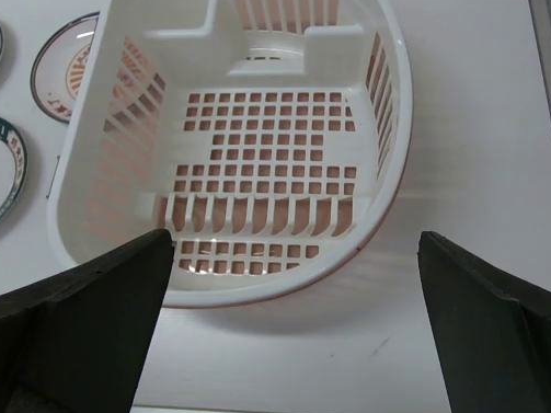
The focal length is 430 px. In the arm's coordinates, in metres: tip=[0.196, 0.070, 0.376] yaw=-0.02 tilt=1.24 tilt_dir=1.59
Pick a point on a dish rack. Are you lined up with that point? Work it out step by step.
Dish rack: pixel (242, 117)
Spot straight below the gripper: (340, 316)
Offset right in the picture ≈ -0.125 m
Offset up in the picture ≈ 0.254 m
Picture right, in the arm's axes = (cos(yaw), sin(yaw)) = (cos(-0.02), sin(-0.02)) = (1.000, -0.020)
Picture up, in the arm's axes = (-sin(yaw), cos(yaw)) = (0.020, 1.000)
Move = offset right · picture right + offset up · picture up = -0.125 · (1.000, -0.020) + 0.254 · (0.020, 1.000) = (-0.120, 0.257) m
Goal = tip + move = (0.196, 0.070) + (-0.120, 0.257) = (0.076, 0.327) m
Distance to move = √((-0.120)² + 0.257²) = 0.284 m
Lined up (within 0.02 m)? 0.284 ≥ 0.02, so no
